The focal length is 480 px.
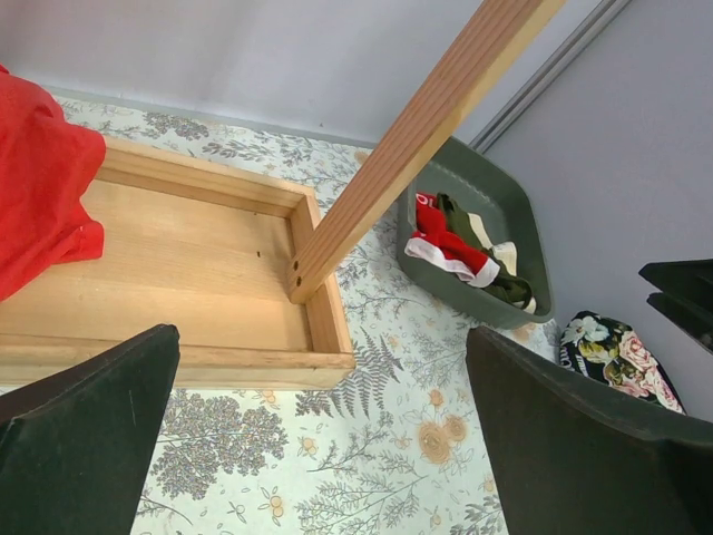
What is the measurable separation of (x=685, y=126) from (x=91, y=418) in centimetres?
85.7

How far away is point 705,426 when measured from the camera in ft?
0.253

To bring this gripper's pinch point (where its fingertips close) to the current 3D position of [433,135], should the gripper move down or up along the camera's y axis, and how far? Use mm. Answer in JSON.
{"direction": "up", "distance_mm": 119}

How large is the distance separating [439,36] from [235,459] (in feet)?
2.070

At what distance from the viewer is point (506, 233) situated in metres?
0.866

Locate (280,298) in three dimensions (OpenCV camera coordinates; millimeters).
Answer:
(-82, 33, 511)

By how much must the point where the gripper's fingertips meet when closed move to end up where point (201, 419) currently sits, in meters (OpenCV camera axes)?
(-0.120, 0.108, 0.248)

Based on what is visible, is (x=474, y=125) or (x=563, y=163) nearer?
(x=563, y=163)

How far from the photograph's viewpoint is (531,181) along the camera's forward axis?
0.904 meters

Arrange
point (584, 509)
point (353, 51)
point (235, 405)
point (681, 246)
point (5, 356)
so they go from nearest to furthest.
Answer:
point (584, 509), point (5, 356), point (235, 405), point (353, 51), point (681, 246)

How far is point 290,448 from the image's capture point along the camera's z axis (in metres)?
0.426

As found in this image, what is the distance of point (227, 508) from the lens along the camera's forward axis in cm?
36.8

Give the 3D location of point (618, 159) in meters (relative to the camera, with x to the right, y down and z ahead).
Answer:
(0.421, -0.173, 0.792)

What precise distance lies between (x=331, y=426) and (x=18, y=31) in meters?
0.510

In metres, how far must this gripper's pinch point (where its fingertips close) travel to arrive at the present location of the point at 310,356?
0.290

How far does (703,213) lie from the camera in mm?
708

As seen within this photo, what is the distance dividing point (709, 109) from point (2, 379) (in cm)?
89.3

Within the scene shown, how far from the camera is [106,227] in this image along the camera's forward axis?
44.7cm

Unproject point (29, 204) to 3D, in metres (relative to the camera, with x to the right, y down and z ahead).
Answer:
(-0.280, -0.054, 0.391)

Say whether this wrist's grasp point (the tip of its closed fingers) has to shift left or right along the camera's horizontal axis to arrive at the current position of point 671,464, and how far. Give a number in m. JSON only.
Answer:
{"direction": "right", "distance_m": 0.051}

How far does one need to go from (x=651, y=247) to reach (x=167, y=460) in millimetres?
741

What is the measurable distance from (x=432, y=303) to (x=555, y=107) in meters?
0.465

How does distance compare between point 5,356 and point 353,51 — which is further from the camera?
point 353,51

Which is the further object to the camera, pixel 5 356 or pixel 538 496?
pixel 5 356

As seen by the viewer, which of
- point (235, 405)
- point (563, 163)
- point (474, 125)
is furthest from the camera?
point (474, 125)

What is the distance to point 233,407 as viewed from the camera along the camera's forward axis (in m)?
0.419

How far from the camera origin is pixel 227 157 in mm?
606
